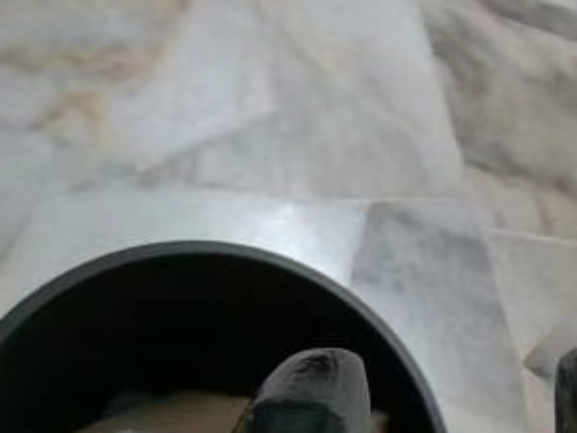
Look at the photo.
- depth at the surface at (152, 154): 86.7 cm.
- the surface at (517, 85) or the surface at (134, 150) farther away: The surface at (517, 85).
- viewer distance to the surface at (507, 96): 105.0 cm.
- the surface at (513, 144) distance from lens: 101.5 cm.
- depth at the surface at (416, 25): 105.5 cm.
